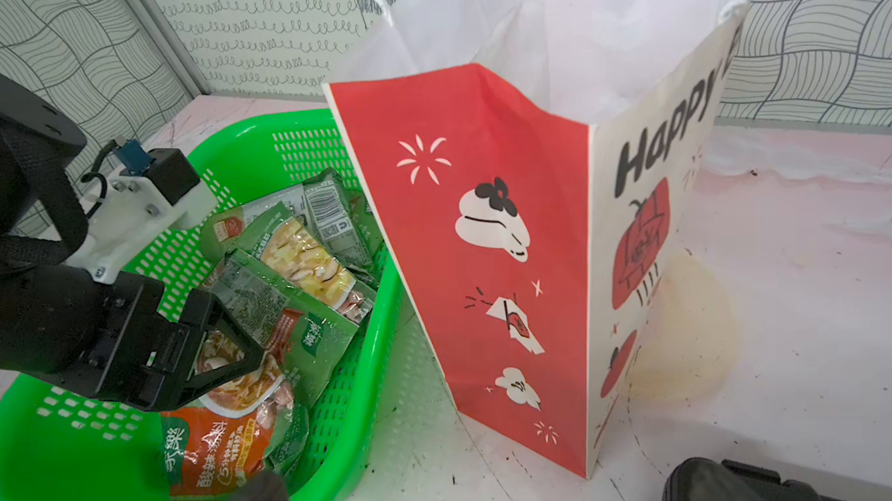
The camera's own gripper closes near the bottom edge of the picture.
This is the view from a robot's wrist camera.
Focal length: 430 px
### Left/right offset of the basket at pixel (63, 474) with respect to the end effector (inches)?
Looks like 11.1 inches left.

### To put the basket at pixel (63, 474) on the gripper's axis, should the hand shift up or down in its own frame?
It's down.

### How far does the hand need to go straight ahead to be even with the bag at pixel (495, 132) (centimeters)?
9.3 centimeters from the fingertips.

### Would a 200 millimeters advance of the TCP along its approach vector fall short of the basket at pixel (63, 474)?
no

